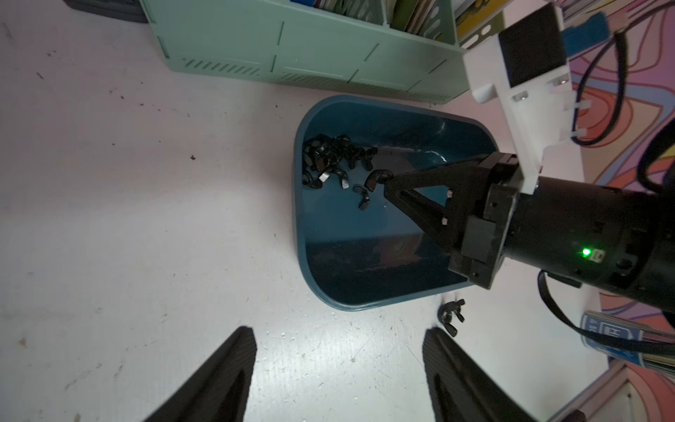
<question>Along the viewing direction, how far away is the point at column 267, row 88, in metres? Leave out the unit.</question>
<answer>0.233</answer>
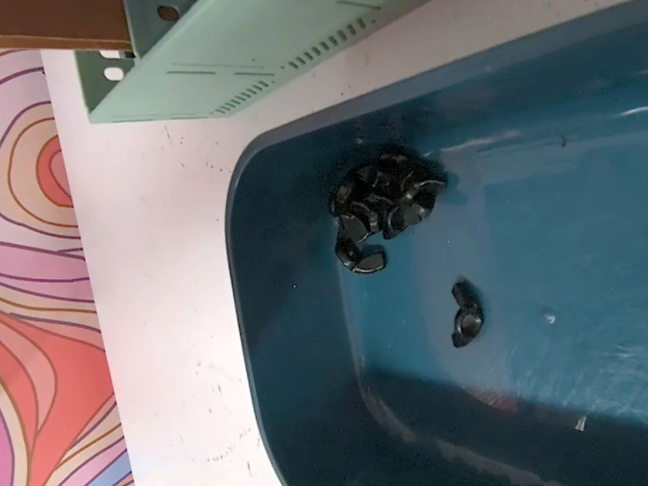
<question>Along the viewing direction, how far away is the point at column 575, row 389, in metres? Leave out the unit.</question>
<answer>0.195</answer>
